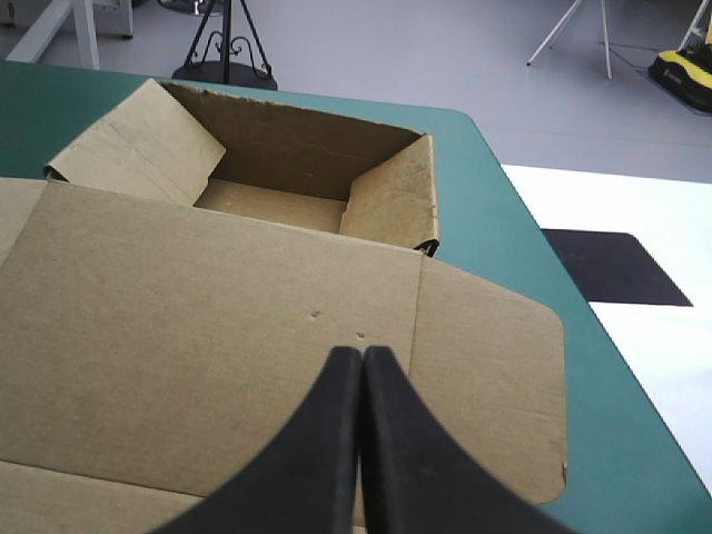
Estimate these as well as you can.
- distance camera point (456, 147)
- 0.77 metres
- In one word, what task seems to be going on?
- packing
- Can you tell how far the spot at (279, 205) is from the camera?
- 0.58 metres
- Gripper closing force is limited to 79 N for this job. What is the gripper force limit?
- 79 N
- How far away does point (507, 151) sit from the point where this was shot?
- 2.65 metres
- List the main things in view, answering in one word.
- box, table, gripper, tripod
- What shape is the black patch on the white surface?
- roughly rectangular
